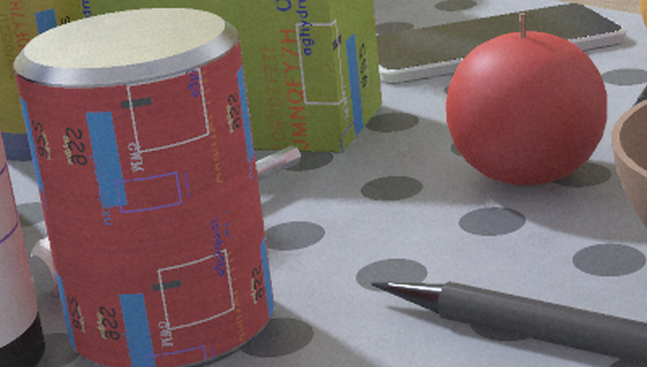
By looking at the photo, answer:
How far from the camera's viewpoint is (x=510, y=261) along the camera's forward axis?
488 mm

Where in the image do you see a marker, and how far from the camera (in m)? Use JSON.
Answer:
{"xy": [563, 325], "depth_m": 0.420}

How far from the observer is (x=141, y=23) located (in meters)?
0.44

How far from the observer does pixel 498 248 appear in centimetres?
49.9

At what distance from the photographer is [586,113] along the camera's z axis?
20.47 inches

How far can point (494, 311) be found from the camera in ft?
1.42

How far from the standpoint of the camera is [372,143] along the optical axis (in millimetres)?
615

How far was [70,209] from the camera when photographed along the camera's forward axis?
416 mm

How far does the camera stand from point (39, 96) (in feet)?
1.32

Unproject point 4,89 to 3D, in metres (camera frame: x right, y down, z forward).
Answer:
(-0.154, -0.045, 0.625)

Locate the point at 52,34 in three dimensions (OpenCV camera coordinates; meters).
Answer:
(-0.091, -0.050, 0.435)
